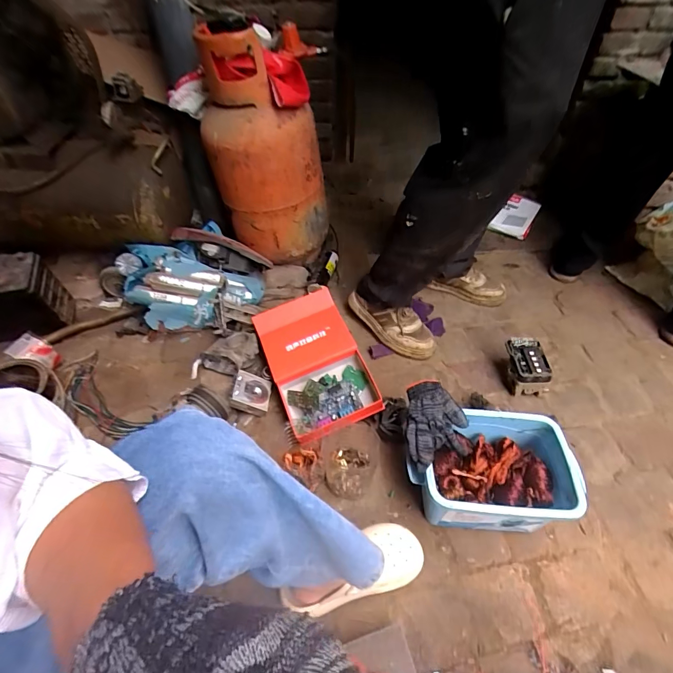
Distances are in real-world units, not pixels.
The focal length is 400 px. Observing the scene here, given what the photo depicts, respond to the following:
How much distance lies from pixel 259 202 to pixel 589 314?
996 millimetres

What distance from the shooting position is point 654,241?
3.780 feet

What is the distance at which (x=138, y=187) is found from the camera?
3.348 ft

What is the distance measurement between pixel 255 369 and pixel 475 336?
0.616m

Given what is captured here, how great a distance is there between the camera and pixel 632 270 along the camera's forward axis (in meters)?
1.212

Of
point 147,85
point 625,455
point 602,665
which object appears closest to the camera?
point 602,665

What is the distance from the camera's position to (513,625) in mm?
670

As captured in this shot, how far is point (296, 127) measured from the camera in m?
1.010

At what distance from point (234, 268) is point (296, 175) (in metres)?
0.313

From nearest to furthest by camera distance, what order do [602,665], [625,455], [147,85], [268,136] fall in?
[602,665] → [625,455] → [268,136] → [147,85]

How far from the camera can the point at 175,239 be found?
44.05 inches

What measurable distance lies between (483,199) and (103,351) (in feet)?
3.273

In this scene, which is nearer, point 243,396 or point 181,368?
point 243,396

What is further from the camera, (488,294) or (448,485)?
(488,294)

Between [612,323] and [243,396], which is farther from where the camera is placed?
[612,323]

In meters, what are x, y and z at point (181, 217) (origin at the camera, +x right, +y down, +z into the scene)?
(-0.561, -0.429, 1.437)

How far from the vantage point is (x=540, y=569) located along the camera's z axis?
2.404 ft

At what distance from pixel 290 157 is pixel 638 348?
1.053 meters

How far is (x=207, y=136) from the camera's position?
1058mm

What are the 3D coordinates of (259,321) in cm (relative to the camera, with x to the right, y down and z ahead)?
(-19.5, -3.7, 101.3)

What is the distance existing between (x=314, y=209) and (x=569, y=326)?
80.2cm

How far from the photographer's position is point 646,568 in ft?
2.387

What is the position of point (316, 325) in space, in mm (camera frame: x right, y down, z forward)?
(-49, -26, 981)
